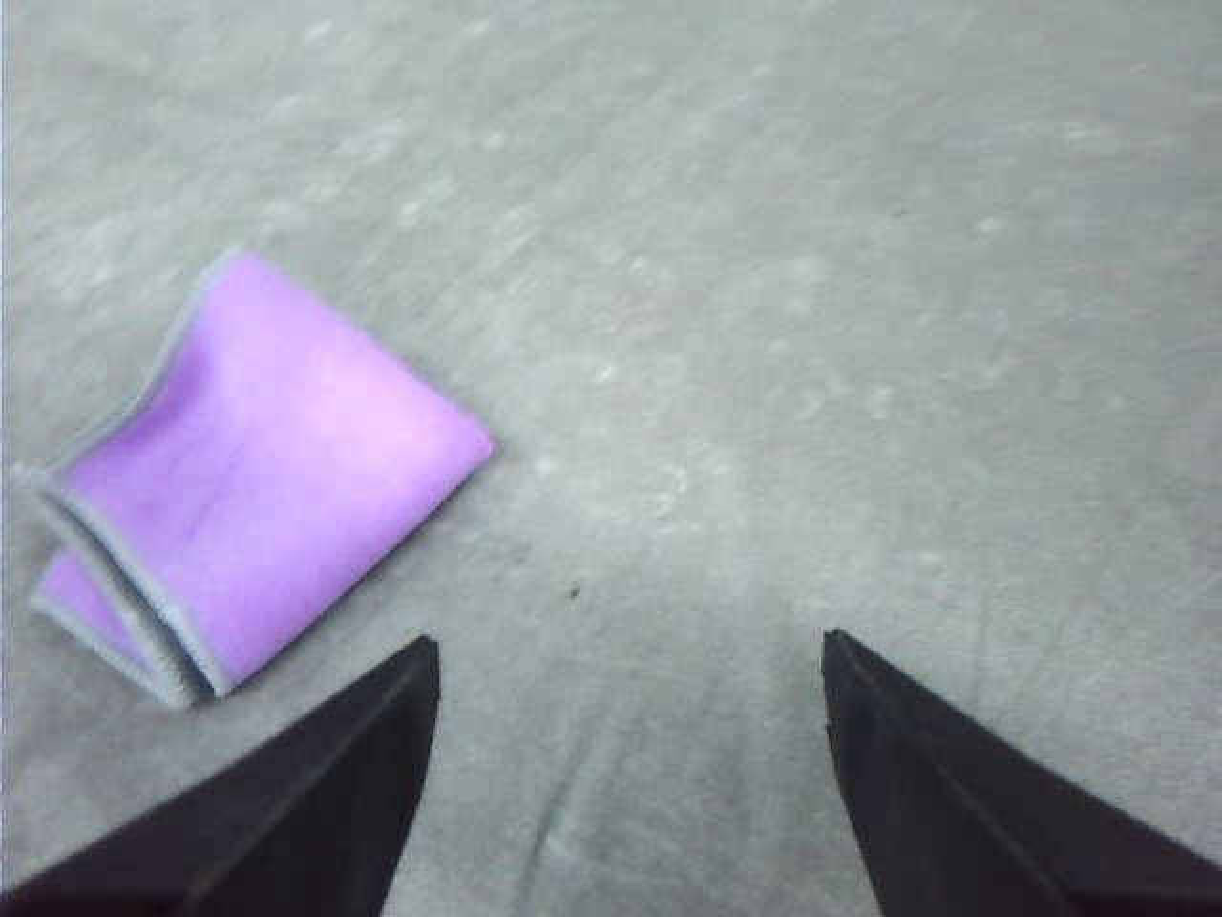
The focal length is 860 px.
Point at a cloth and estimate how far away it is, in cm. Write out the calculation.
Location: (258, 480)
Edges: (81, 642), (372, 336)
Apparent span = sqrt((372 - 81)**2 + (642 - 336)**2) = 422 px
True span ~ 14.5 cm
Depth = focal length * true span / apparent span = 860 * 14.5 / 422 = 29.5 cm
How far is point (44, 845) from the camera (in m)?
0.252
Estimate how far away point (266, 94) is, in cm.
50.8
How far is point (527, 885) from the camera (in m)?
0.237
